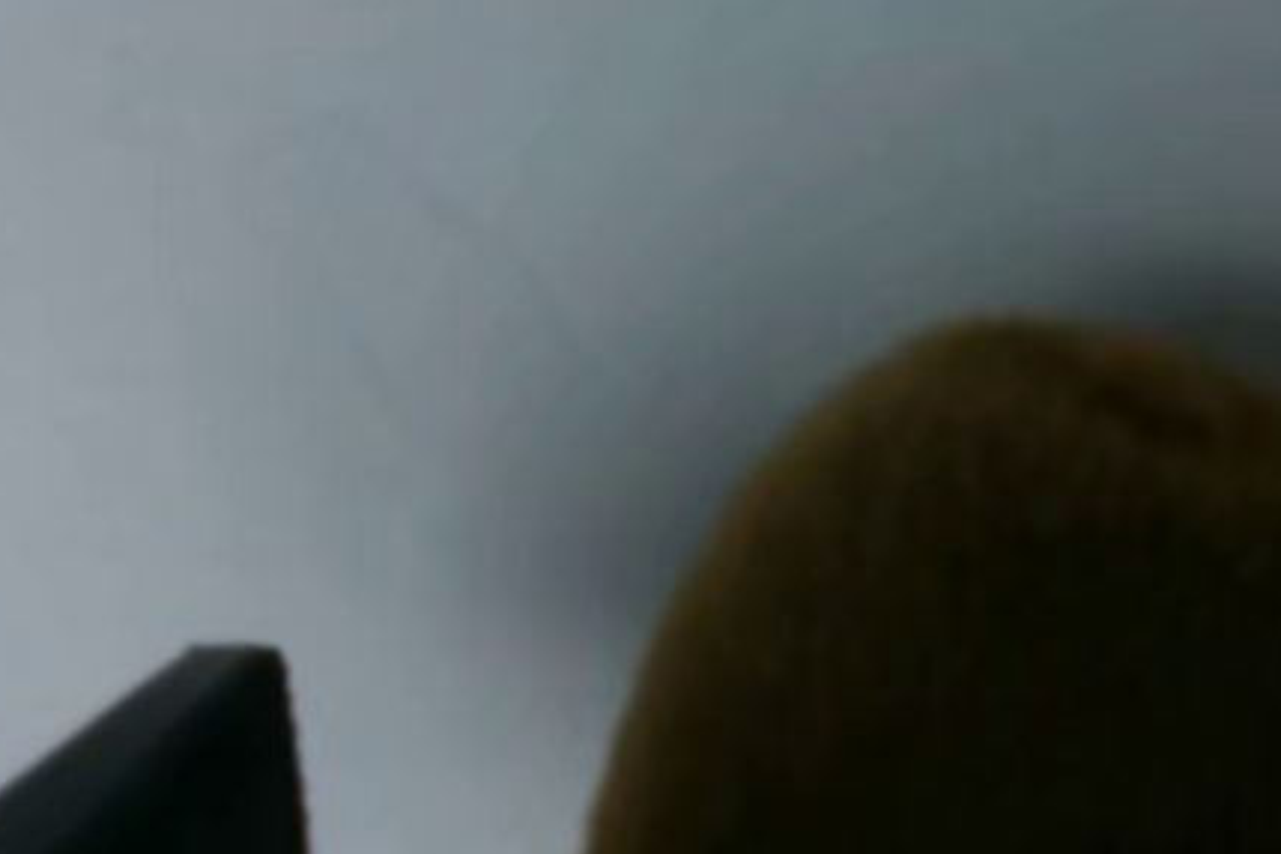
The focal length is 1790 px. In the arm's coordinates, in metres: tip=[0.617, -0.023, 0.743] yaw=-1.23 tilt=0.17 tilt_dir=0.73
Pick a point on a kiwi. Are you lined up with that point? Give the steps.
Kiwi: at (1061, 676)
Spot straight below the gripper: (930, 730)
Offset right in the image ≈ 0.008 m
Offset up in the image ≈ 0.010 m
Image right, in the arm's axes = (cos(yaw), sin(yaw)) = (cos(-1.23), sin(-1.23)) = (0.334, -0.942)
Image up, in the arm's axes = (-sin(yaw), cos(yaw)) = (0.942, 0.334)
Move = offset right × image right + offset up × image up = 0.008 × (0.334, -0.942) + 0.010 × (0.942, 0.334) = (0.012, -0.004) m
New position = tip + move = (0.617, -0.023) + (0.012, -0.004) = (0.629, -0.027) m
Length of the move = √(0.012² + (-0.004)²) = 0.013 m
Lined up (within 0.02 m)? 0.013 < 0.02, so yes
